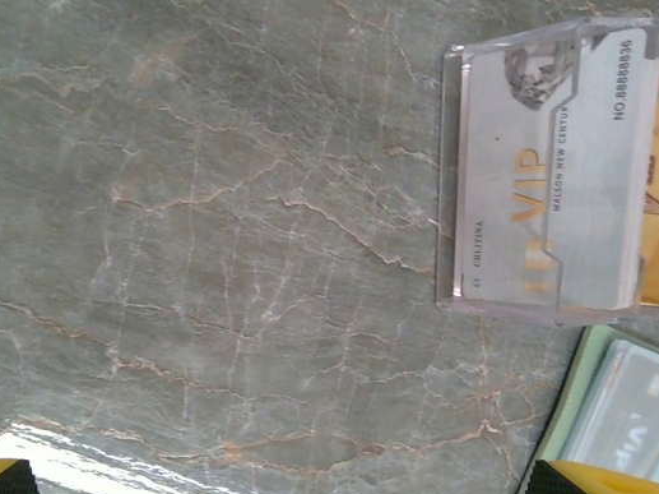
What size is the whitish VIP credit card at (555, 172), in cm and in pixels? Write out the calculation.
True span ≈ 9.4 cm
Opposite edges: (547, 303), (564, 40)
Span in pixels = sqrt((564 - 547)^2 + (303 - 40)^2) = 264 px
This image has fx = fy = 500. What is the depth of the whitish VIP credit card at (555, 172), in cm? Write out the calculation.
Distance from the camera = focal length * true span / span in pixels = 500 * 9.4 / 264 = 17.8 cm
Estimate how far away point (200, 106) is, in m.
0.170
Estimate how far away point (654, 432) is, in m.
0.268
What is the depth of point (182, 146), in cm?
17.1
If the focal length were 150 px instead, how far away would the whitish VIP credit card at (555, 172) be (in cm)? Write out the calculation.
Distance from the camera = focal length * true span / span in pixels = 150 * 9.4 / 264 = 5.3 cm
